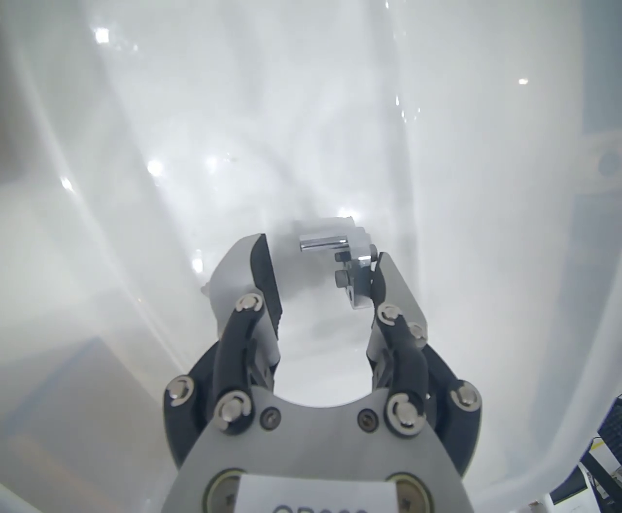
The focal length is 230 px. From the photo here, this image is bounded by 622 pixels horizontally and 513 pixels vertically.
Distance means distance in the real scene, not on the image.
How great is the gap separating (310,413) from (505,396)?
9.87 inches

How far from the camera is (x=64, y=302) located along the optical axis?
126 millimetres

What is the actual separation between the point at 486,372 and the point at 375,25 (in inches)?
9.86

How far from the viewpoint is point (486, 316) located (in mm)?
163

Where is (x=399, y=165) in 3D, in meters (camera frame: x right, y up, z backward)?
(0.048, 0.048, -0.119)

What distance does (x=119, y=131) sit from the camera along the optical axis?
0.10 metres

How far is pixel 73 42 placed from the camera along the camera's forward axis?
8.6cm

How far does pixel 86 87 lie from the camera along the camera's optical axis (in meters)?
0.09

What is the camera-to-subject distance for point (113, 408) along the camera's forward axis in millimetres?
141

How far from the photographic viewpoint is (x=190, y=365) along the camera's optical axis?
0.501 feet

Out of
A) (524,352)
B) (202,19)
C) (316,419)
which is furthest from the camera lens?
(524,352)

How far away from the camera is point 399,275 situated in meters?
0.11

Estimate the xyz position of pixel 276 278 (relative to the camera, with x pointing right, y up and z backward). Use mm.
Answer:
(-18, -11, -136)

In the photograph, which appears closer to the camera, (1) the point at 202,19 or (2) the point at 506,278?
(1) the point at 202,19

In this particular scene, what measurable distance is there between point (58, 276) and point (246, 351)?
128mm

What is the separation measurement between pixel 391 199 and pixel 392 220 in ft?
0.04

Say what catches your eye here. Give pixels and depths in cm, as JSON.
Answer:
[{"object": "white bin", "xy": [146, 145], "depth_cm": 10.4}]

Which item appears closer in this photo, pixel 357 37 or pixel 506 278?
pixel 357 37
